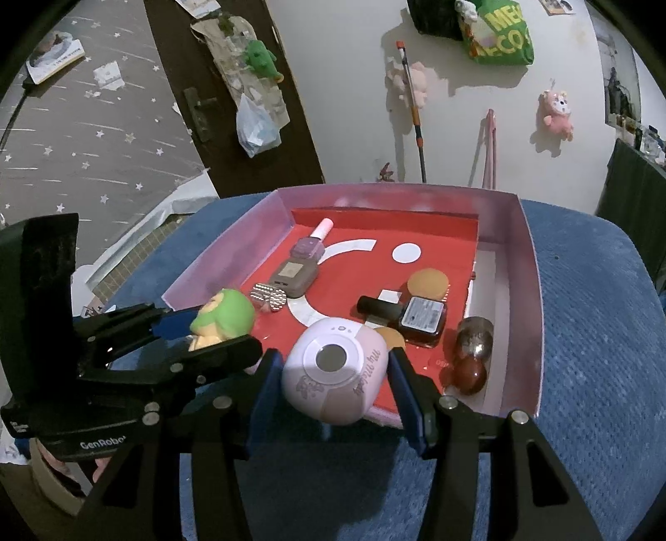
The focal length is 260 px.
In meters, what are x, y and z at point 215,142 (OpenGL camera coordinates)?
(-0.489, 0.610, -0.849)

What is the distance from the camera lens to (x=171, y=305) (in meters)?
0.234

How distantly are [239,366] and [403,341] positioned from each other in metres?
0.118

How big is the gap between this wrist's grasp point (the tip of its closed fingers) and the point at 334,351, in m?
0.021

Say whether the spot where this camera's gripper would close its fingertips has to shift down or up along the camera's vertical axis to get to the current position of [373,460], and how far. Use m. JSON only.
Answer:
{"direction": "down", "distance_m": 0.080}

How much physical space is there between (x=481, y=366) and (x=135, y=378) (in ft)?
0.656

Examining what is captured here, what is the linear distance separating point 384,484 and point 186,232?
614mm

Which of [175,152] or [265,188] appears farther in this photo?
[265,188]

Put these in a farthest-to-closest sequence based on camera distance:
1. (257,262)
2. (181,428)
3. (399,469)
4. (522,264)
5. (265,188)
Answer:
(265,188) → (257,262) → (522,264) → (399,469) → (181,428)

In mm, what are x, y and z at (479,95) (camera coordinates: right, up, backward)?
(707, 933, -811)

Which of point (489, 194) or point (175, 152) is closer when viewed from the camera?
point (489, 194)

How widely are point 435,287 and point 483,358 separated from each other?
7.8 centimetres

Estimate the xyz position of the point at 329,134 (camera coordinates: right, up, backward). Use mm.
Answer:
(-21, 949, -1364)

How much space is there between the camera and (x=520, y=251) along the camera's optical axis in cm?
18.0

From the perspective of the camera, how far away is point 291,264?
11.28 inches

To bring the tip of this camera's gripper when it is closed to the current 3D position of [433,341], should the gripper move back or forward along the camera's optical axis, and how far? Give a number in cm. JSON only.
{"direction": "forward", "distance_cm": 5.3}

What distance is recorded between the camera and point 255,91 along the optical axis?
898mm

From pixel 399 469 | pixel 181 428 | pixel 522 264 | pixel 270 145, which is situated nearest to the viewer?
pixel 181 428

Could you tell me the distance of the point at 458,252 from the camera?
248 mm

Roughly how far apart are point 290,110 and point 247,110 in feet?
1.359

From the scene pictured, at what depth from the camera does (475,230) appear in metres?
0.243

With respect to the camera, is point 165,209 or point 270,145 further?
point 270,145

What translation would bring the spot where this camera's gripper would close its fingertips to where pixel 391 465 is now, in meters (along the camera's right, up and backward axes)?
(0.038, -0.082, -0.009)

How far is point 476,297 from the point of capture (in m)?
0.212

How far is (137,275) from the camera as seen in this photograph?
46.5 centimetres

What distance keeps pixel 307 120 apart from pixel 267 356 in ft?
5.376

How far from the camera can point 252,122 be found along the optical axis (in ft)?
2.935
